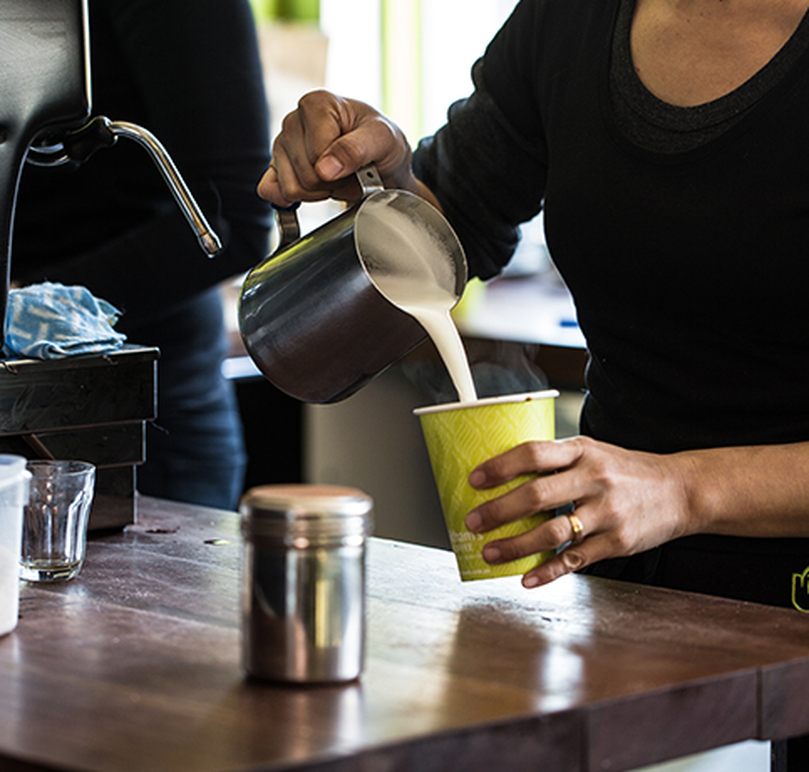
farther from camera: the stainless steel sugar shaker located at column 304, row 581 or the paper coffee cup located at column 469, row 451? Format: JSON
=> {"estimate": "paper coffee cup"}
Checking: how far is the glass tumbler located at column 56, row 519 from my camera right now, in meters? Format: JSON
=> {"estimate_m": 1.185}
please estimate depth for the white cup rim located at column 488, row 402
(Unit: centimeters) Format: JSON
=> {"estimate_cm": 108.7}
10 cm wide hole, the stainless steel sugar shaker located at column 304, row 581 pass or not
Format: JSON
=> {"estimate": true}
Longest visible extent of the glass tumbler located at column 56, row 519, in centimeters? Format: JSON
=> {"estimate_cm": 7.9}
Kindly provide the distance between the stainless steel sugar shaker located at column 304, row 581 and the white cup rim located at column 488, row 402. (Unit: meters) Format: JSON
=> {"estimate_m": 0.189}
